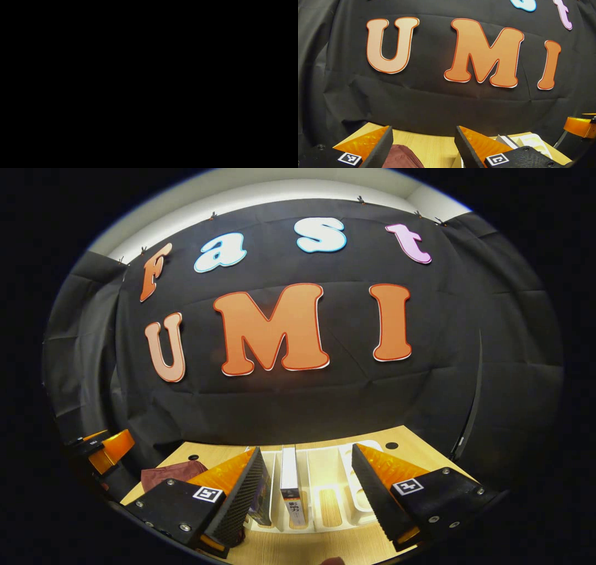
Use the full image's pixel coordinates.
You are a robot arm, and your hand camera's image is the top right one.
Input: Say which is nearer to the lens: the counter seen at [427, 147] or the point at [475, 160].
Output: The point at [475, 160].
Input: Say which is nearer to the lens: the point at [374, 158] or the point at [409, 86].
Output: The point at [374, 158].
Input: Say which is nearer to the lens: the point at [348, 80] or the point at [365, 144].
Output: The point at [365, 144].
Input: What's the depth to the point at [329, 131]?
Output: 489 mm.
